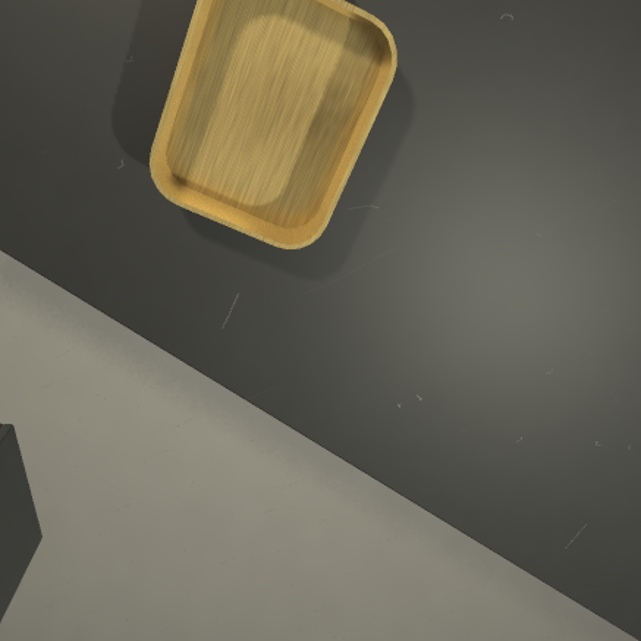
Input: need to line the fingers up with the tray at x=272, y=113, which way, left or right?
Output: Left.
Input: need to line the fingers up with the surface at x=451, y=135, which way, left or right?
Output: Right.
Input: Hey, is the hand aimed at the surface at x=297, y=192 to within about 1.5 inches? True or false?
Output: True.
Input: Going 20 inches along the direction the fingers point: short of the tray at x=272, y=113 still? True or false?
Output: False.
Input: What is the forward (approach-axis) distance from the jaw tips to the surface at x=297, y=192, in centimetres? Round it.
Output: 32 centimetres.
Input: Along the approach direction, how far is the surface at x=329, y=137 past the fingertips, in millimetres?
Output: 320 millimetres.
